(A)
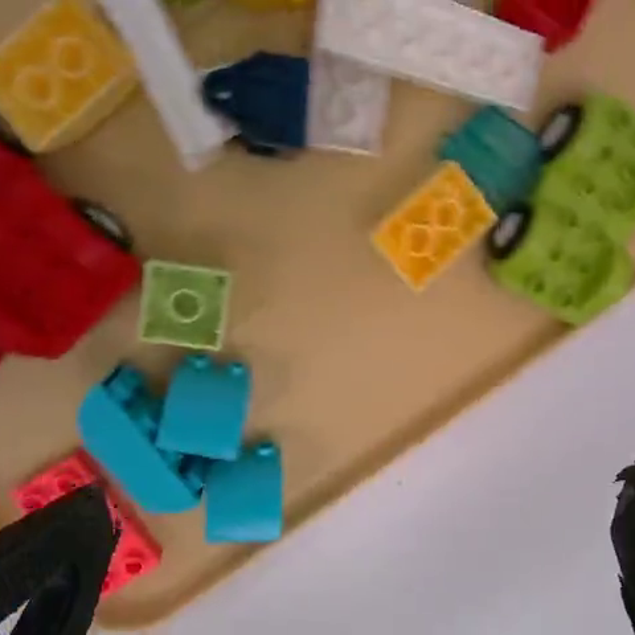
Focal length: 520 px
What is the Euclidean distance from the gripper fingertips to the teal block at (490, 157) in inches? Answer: 6.9 in
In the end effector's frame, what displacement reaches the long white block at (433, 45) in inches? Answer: 1.1 in to the right / 3.2 in up / 6.3 in forward
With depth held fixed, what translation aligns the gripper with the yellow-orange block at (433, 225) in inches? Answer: 1.2 in to the right / 0.5 in up
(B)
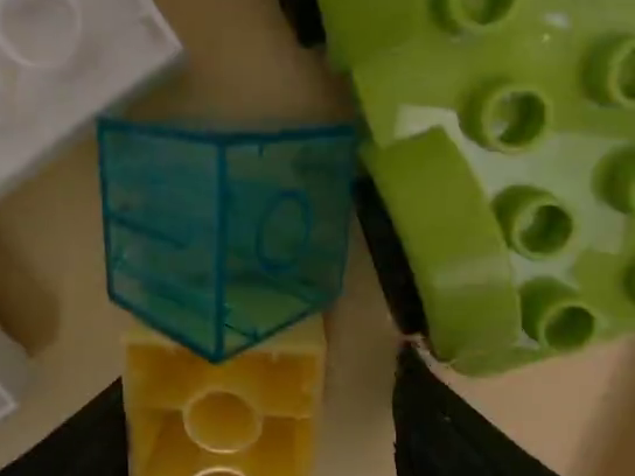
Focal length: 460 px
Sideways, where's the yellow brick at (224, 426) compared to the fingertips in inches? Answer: 0.3 in to the left
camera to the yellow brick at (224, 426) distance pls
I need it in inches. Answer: 2.9 in
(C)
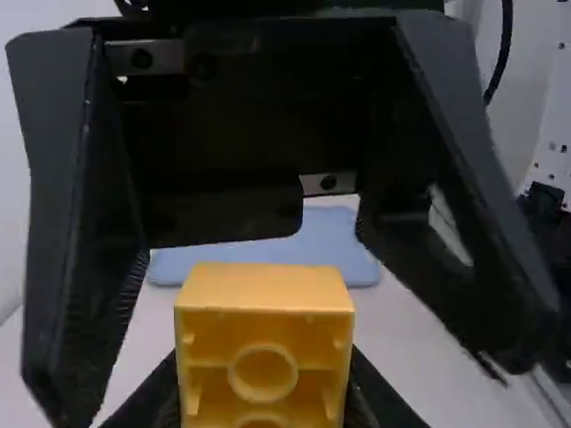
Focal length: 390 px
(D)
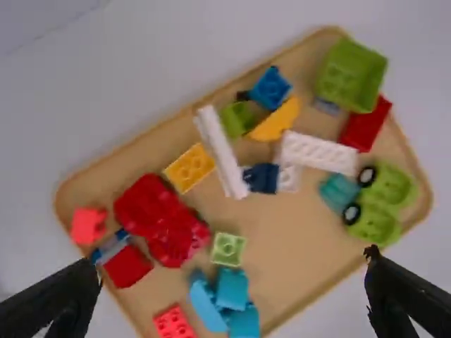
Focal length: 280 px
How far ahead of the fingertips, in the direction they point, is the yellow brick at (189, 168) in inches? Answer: 7.3 in
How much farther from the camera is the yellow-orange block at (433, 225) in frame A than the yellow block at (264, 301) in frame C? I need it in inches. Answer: 5.6 in
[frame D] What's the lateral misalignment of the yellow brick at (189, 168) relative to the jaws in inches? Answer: 1.7 in to the left
